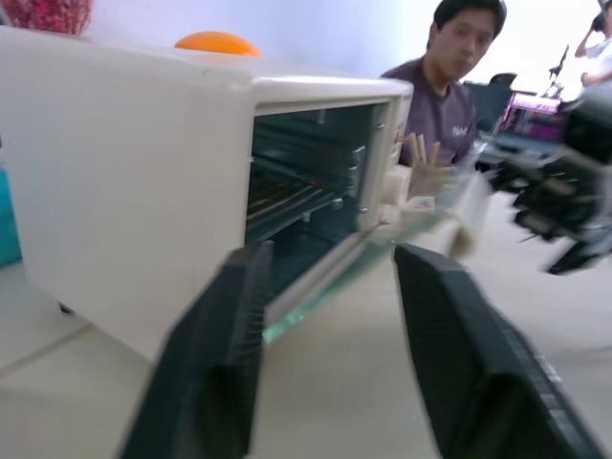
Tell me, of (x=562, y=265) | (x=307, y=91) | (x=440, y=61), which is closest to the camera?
(x=307, y=91)

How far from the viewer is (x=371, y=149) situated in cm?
35.1

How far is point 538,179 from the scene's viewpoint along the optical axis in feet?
0.915

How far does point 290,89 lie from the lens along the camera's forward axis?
184 mm

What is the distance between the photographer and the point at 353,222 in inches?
14.98

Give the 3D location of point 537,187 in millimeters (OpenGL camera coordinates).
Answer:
(174, 32, -279)

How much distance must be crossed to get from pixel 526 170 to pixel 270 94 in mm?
221

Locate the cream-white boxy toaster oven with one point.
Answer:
(144, 182)

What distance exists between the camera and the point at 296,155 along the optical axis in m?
0.381

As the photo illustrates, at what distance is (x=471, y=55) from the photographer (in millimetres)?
921

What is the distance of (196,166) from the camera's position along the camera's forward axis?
15.9 cm

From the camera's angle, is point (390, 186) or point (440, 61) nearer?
point (390, 186)

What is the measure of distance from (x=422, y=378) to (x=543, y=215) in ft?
0.833

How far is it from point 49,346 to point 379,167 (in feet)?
0.984

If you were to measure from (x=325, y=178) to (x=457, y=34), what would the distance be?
0.770 metres

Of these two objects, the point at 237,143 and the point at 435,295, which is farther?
the point at 237,143

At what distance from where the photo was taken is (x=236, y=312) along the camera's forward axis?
6.8cm

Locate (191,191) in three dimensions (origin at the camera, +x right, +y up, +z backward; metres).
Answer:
(-0.050, 0.017, -0.165)
